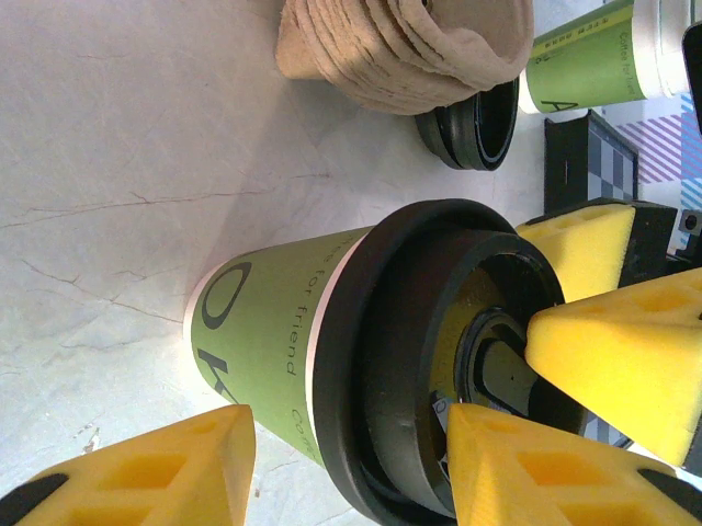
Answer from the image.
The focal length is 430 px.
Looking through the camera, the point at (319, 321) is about 10 centimeters away.
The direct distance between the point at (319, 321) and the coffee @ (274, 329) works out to 2 centimeters.
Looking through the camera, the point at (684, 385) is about 9 centimeters away.
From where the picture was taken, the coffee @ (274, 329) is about 12 centimeters away.
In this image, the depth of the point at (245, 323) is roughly 13 centimeters.
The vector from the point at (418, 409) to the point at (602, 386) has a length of 5 centimeters.
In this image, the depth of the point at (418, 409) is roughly 9 centimeters.
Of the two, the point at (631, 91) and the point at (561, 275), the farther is the point at (631, 91).
